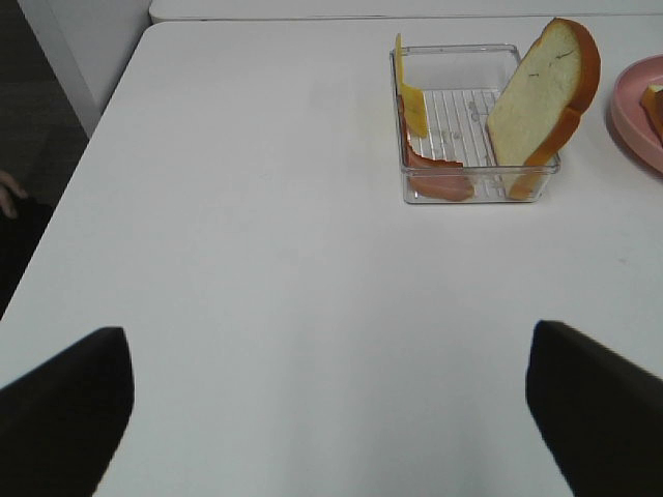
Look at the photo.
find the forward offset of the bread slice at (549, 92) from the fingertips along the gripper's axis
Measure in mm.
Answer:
330
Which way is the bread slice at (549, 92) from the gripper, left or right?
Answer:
right
